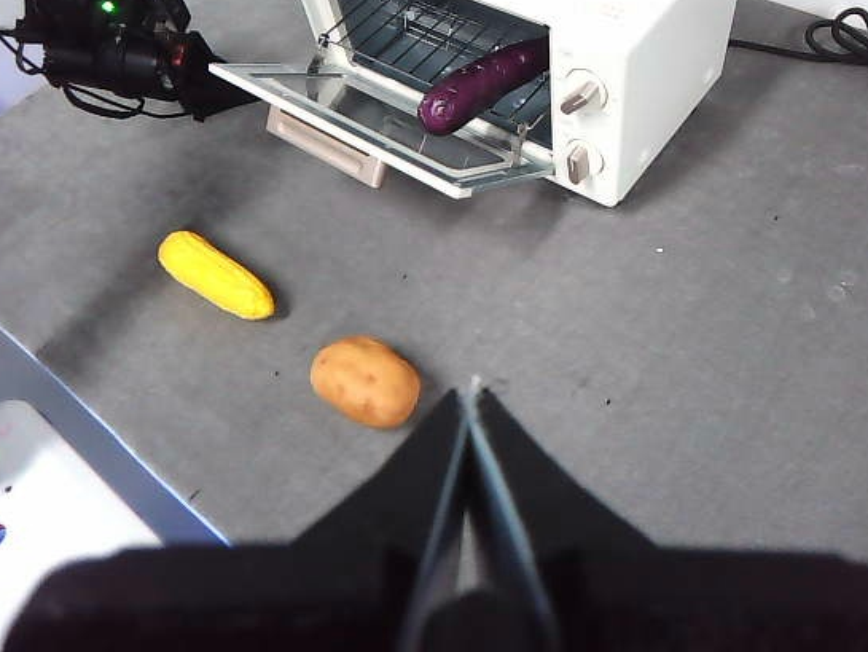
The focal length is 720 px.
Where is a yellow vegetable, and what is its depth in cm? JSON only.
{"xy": [188, 257], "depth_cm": 64.9}
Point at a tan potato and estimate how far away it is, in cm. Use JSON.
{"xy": [357, 373], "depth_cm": 54.4}
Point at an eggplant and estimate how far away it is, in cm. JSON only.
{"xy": [470, 90], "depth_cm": 58.0}
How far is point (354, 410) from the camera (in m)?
0.544
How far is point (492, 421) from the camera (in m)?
0.114
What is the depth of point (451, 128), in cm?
59.0
